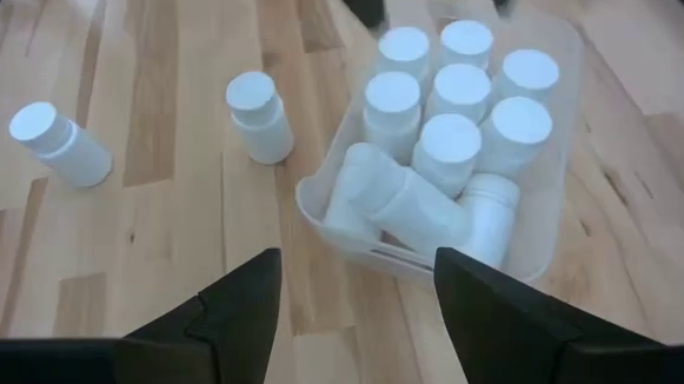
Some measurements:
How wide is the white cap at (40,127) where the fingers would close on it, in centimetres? 4.0
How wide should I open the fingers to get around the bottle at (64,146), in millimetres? 38
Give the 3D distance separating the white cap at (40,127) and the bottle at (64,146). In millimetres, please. 21
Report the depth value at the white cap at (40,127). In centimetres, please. 27.7
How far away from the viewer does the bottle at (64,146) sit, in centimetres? 29.2
